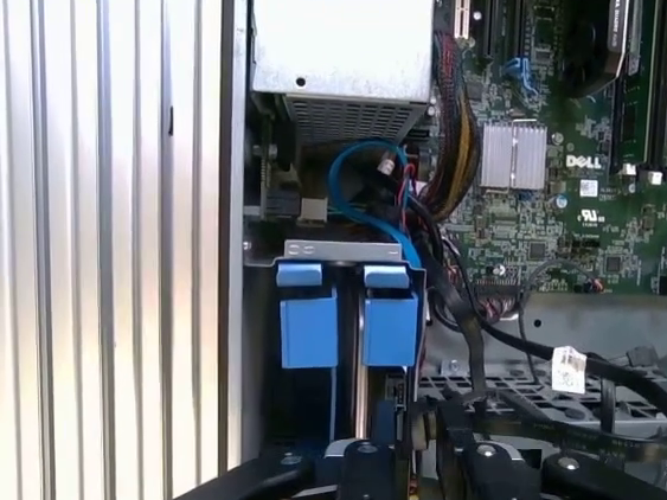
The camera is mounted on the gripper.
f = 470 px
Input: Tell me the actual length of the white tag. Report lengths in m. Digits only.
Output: 0.019
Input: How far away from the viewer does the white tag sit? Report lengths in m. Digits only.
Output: 0.191
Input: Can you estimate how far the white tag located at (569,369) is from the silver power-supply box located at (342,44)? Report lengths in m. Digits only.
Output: 0.152
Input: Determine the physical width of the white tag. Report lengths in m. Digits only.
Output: 0.013
